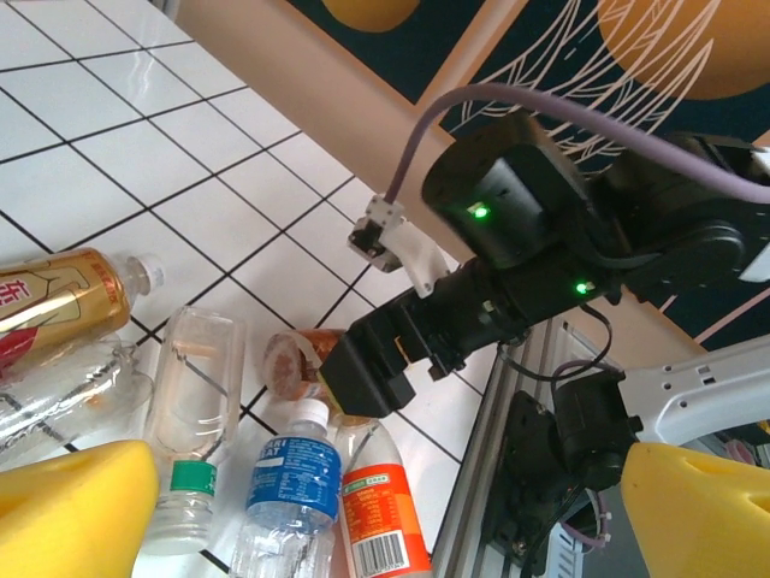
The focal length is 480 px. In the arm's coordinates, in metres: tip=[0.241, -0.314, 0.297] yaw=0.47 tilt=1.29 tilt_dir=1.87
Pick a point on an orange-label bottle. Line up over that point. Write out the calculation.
Orange-label bottle: pixel (378, 505)
Where the gripper would land: below the image
Offset right in the image ≈ 0.128 m
Offset up in the image ≈ 0.090 m
Image right, in the arm's axes = (cos(yaw), sin(yaw)) = (cos(0.47), sin(0.47)) = (0.892, 0.453)
Image up, in the arm's axes = (-sin(yaw), cos(yaw)) = (-0.453, 0.892)
Move = offset right × image right + offset up × image up = 0.128 × (0.892, 0.453) + 0.090 × (-0.453, 0.892) = (0.073, 0.138) m
Goal = tip + move = (0.241, -0.314) + (0.073, 0.138) = (0.314, -0.176) m
Length of the move = √(0.073² + 0.138²) = 0.156 m
Lined up to begin with (within 0.02 m)? 0.156 ≥ 0.02, so no
